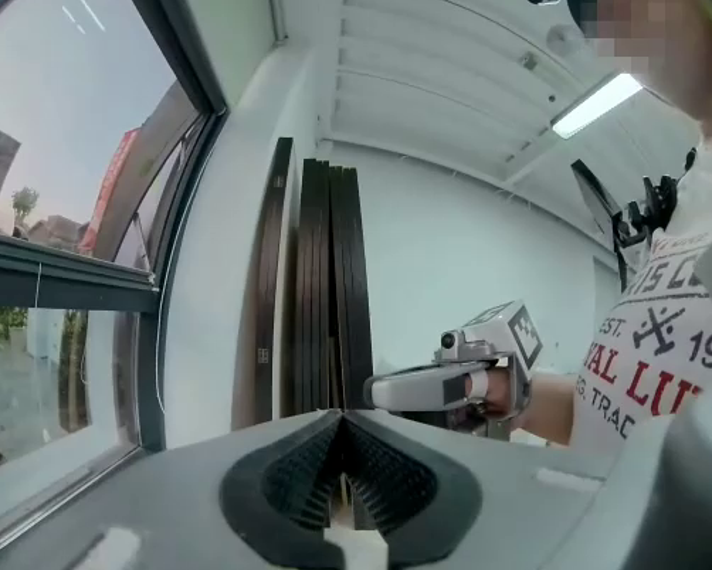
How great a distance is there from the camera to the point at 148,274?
1.661ft

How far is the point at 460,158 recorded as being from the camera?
6.426ft

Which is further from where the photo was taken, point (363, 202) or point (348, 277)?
point (363, 202)

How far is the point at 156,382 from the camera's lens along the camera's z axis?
1.709ft

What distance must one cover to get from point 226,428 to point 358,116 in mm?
2417

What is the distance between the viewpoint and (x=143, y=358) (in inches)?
20.36

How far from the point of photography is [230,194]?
679 millimetres

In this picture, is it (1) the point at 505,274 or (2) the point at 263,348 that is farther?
(1) the point at 505,274

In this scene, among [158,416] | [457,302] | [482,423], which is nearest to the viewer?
[482,423]

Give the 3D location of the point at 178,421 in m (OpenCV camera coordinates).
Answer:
(-0.660, 0.502, 0.543)

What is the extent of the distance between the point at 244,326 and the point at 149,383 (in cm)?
42.4

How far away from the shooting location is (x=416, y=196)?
6.519 ft

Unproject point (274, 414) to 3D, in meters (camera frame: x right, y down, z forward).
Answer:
(-0.284, 0.458, 0.639)

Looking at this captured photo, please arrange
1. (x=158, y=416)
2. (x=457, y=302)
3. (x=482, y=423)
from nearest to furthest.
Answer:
(x=482, y=423) < (x=158, y=416) < (x=457, y=302)

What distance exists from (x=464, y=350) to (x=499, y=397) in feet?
0.19

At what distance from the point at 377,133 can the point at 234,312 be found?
208.4 cm

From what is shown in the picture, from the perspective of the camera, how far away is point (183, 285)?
613mm

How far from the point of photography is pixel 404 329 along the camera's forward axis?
5.724ft

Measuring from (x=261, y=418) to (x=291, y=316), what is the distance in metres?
0.40

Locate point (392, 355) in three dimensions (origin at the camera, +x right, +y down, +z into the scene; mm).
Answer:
(304, 574, 1695)

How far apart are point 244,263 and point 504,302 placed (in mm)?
2277

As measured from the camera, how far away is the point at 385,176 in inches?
77.72

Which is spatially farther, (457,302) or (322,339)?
(457,302)
